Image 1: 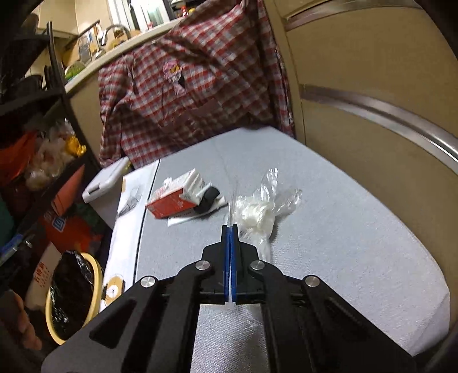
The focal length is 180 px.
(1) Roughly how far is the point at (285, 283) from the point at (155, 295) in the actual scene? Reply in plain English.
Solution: roughly 6 cm
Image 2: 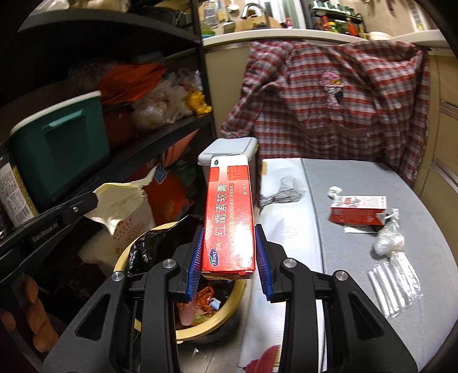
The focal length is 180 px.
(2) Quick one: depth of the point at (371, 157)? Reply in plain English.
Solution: Somewhere near 52 cm.
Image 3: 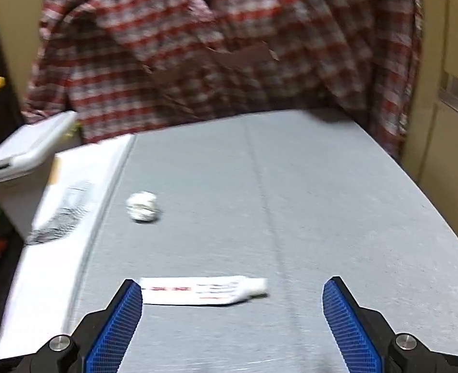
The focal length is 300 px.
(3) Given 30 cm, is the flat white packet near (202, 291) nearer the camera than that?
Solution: yes
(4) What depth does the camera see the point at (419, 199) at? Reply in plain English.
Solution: About 29 cm.
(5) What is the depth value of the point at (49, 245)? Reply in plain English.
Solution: Looks like 30 cm.
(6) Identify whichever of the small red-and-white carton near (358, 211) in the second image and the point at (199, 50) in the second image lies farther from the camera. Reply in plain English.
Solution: The point at (199, 50) in the second image is further away.
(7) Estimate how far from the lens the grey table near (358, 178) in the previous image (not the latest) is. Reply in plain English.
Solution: Roughly 43 cm.
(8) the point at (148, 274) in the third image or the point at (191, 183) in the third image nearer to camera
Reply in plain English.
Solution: The point at (148, 274) in the third image is closer.
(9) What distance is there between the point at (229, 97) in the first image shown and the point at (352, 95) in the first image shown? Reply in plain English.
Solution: Straight line: 40 cm.
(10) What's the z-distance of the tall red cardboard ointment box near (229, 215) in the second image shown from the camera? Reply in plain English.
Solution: Around 12 cm.
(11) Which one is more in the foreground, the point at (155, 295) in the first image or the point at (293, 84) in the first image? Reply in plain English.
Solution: The point at (155, 295) in the first image is in front.
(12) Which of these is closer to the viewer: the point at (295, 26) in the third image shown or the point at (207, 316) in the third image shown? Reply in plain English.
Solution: The nearer one is the point at (207, 316) in the third image shown.
